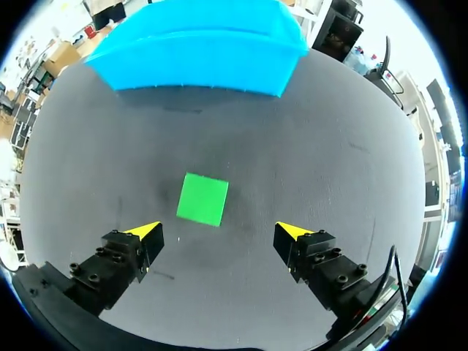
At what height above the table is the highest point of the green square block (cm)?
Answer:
Its top is 2.8 cm up.
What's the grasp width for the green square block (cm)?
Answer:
Roughly 2.9 cm.
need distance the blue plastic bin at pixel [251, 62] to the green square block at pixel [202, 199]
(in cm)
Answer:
approx 11.6 cm
